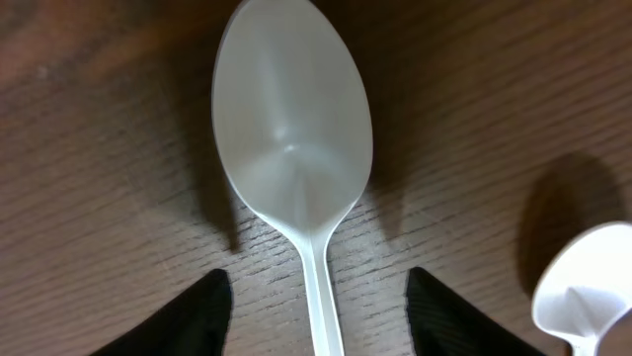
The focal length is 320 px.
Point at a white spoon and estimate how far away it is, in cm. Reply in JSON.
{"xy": [292, 118], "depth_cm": 7.9}
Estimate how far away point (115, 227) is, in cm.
9.9
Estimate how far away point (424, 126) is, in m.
0.088
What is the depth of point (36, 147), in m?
0.086
